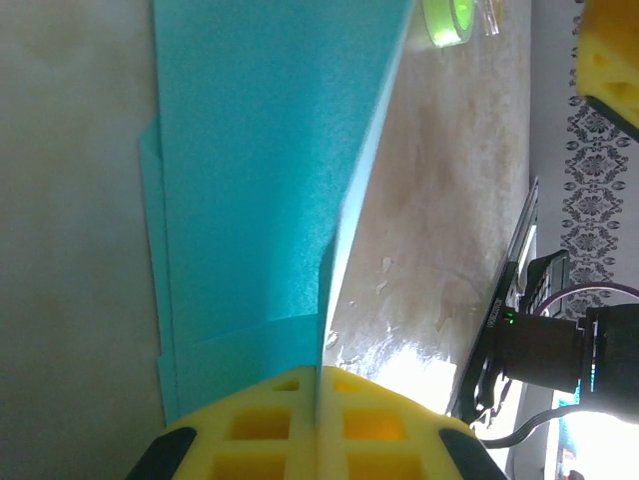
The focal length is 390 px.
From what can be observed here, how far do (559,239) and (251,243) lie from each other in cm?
63.2

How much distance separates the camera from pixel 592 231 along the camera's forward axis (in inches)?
22.13

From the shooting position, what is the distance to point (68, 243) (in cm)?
6.4

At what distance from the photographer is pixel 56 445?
0.065 m

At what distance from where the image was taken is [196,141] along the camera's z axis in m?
0.080

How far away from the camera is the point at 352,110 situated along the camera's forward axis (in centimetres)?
11.7

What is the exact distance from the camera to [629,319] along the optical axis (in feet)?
0.979

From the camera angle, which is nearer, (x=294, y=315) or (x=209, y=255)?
(x=209, y=255)

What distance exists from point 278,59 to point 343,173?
0.039 m

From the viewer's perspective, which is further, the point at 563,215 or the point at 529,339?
the point at 563,215

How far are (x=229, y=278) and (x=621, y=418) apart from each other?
33.3 cm

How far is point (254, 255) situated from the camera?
96 millimetres

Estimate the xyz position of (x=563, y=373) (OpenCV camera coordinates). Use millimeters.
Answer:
(203, 105, 315)

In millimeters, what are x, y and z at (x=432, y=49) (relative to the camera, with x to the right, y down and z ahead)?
(59, -96, 193)

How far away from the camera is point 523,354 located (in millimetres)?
334

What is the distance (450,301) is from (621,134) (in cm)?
42.2

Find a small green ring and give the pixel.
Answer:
[449, 18]

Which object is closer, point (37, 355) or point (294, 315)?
point (37, 355)
